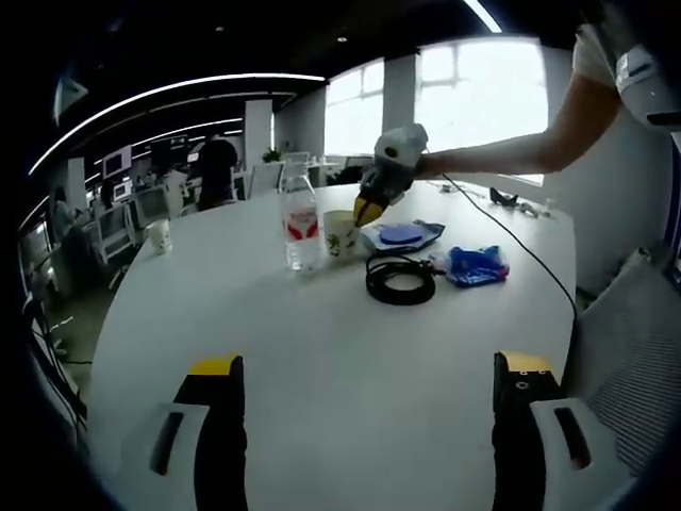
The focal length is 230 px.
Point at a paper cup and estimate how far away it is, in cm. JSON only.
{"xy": [342, 233], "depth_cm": 37.2}
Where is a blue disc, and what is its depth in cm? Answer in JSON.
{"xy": [396, 234], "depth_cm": 49.9}
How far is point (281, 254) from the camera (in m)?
0.429
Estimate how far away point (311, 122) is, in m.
4.436
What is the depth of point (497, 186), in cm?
204.1
